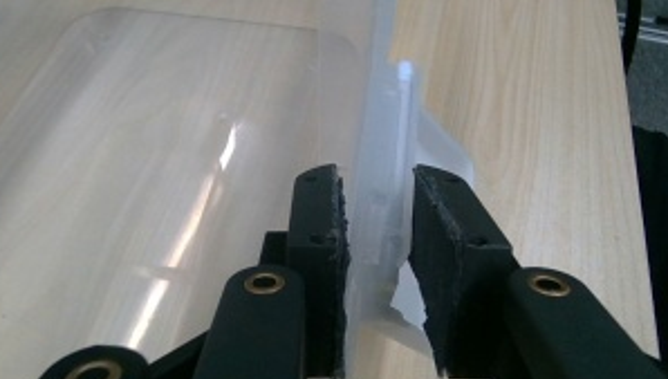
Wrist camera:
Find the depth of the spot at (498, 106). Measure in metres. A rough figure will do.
0.25 metres
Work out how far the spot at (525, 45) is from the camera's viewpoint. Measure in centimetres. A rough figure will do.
28 centimetres
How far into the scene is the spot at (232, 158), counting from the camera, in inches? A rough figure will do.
9 inches
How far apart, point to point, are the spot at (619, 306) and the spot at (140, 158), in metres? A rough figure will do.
0.22 metres
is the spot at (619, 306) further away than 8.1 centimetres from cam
yes
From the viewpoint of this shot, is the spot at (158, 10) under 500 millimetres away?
yes
